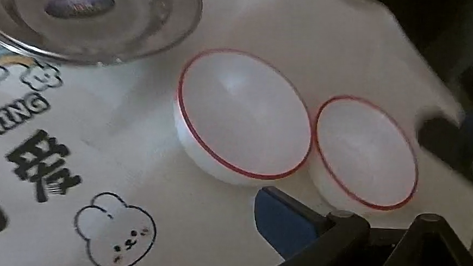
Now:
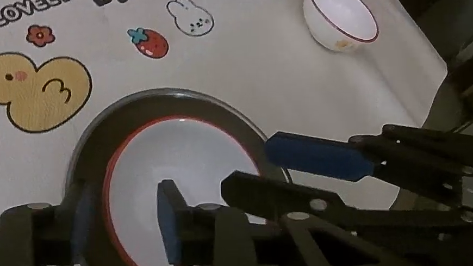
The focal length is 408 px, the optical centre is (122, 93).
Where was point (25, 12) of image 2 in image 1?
out of view
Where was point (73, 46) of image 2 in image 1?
out of view
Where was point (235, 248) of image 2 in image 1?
on the gripper
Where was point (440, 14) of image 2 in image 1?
[454, 30]
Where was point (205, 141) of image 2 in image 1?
out of view
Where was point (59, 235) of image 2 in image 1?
on the gripper
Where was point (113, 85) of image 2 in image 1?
out of view
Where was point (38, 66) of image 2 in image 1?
out of view
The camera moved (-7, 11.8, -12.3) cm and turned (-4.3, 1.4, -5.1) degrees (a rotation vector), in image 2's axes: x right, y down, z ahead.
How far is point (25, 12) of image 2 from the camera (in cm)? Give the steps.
In image 1: out of view, so can't triangulate
Depth by eye ≈ 27.4 cm
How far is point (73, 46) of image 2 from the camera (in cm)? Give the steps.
In image 1: out of view, so can't triangulate
Depth by eye ≈ 27.3 cm
